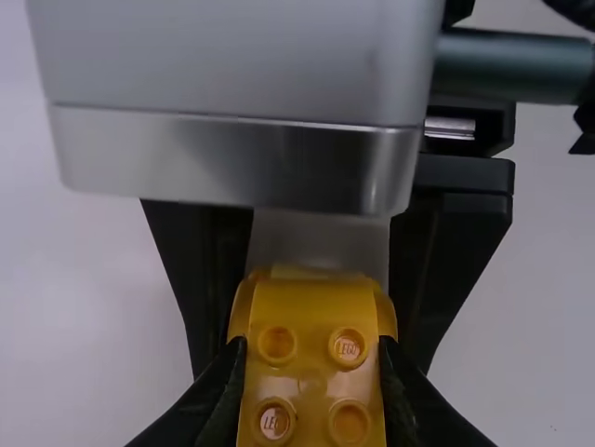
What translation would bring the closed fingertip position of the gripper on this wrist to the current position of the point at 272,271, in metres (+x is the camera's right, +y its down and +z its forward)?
(-0.010, -0.021, 0.016)

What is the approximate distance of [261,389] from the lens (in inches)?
3.32

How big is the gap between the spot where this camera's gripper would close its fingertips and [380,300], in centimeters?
2.6

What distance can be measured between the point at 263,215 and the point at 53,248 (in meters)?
0.091

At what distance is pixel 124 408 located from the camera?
12.8 cm

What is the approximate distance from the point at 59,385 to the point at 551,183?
24.4 centimetres

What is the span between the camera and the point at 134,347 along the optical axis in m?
0.138

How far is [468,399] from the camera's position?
0.456 ft

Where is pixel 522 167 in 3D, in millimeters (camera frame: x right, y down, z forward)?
(119, -33, 197)

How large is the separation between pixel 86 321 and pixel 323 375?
0.345ft

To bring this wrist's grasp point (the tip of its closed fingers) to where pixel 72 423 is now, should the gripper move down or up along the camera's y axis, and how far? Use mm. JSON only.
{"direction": "down", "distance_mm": 34}

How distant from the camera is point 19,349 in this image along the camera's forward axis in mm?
134

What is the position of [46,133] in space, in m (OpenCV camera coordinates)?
(-0.131, -0.047, 0.182)

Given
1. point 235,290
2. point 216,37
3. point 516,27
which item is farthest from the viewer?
point 516,27

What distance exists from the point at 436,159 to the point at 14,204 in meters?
0.179

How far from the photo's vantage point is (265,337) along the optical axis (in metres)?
0.090

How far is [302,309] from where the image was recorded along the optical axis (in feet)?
0.316

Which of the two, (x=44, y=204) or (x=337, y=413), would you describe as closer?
(x=337, y=413)

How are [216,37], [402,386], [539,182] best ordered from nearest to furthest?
[216,37]
[402,386]
[539,182]

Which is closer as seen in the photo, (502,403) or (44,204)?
(502,403)

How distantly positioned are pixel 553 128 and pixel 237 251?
0.668 feet

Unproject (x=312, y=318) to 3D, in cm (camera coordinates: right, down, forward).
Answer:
(0.2, 2.4, 9.4)

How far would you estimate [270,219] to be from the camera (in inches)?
6.61

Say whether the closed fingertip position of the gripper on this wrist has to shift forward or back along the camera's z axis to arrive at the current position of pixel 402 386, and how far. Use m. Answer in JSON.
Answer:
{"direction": "back", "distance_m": 0.028}

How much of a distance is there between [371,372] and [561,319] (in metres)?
0.120

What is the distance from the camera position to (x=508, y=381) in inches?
5.64

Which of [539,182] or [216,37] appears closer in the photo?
[216,37]
